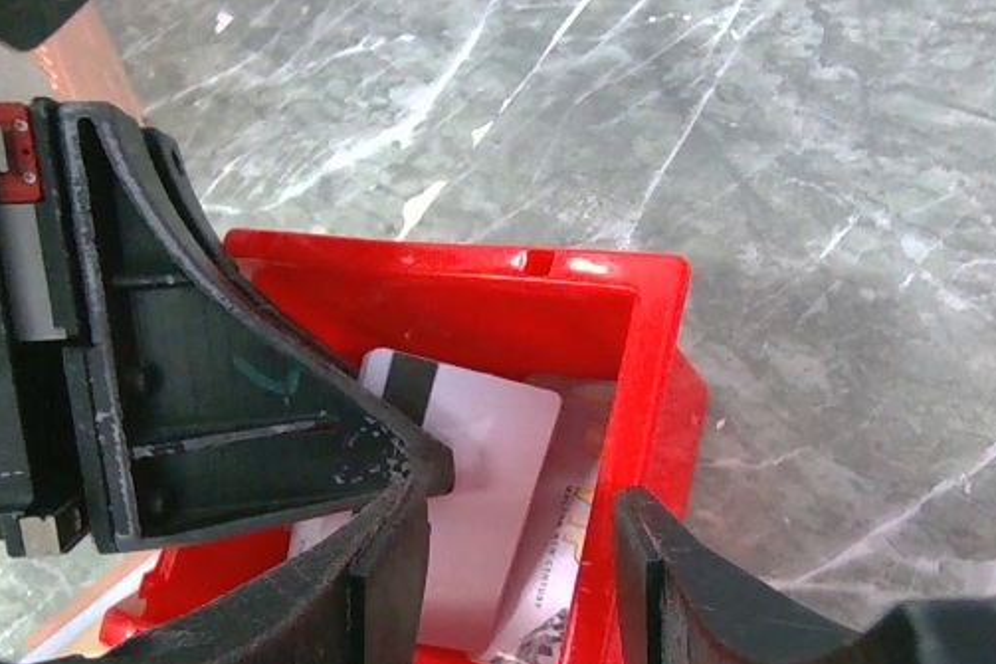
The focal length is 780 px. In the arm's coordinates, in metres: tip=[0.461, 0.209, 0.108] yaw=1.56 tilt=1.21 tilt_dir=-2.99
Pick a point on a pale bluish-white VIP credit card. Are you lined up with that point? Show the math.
Pale bluish-white VIP credit card: pixel (498, 423)
Spot straight below the gripper: (664, 547)
Offset right in the image ≈ -0.035 m
Offset up in the image ≈ 0.031 m
Image right, in the arm's axes = (cos(yaw), sin(yaw)) = (cos(1.56), sin(1.56)) = (0.011, 1.000)
Image up, in the arm's axes = (-sin(yaw), cos(yaw)) = (-1.000, 0.011)
Move = offset right × image right + offset up × image up = -0.035 × (0.011, 1.000) + 0.031 × (-1.000, 0.011) = (-0.031, -0.035) m
Target = tip + move = (0.461, 0.209) + (-0.031, -0.035) = (0.430, 0.174) m
Distance to move = √((-0.031)² + (-0.035)²) = 0.047 m
Lined up (within 0.02 m)? 0.047 ≥ 0.02, so no
